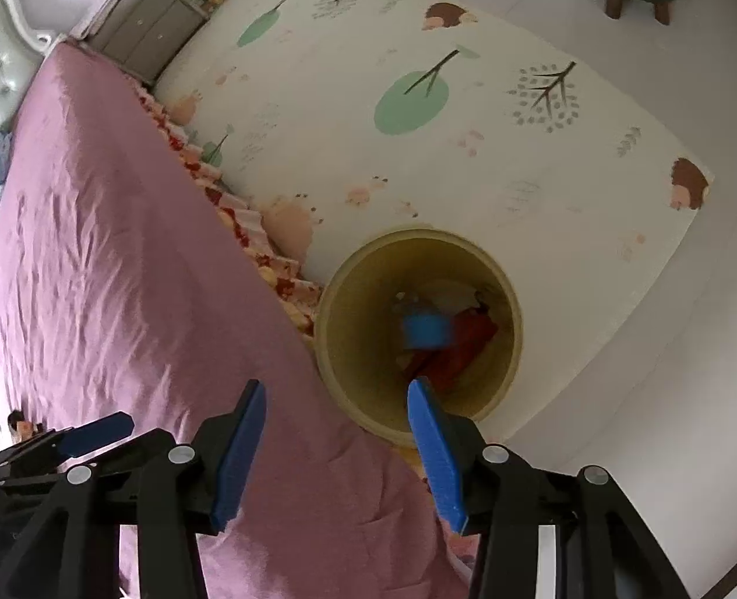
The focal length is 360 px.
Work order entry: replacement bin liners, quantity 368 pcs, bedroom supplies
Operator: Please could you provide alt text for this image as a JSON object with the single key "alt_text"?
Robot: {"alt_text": "Overhead view of a gripper above a round bin beside a pink-covered bed and a patterned mat"}
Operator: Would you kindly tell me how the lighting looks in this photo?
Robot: Rather dim and soft
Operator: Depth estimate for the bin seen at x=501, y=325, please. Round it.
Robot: 62 cm, roughly.
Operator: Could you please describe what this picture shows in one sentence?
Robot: A black gripper with blue pads is held above a round, yellowish bin containing a few items, next to a bed with a pink cover and a pale mat decorated with trees and hedgehogs.
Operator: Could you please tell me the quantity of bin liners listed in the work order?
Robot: 368 pcs
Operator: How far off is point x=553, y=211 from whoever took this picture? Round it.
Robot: Maybe 64 cm.
